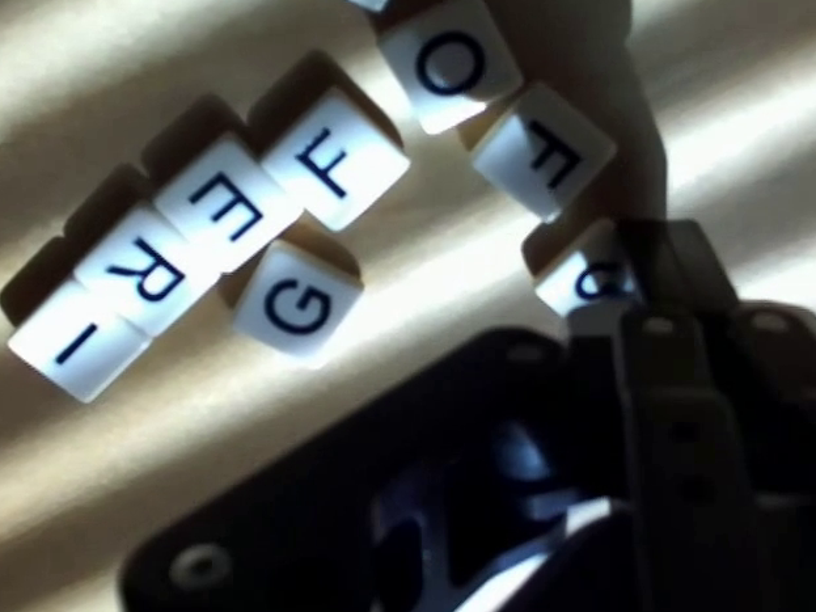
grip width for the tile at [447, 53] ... 0.018 m
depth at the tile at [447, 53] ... 0.157 m
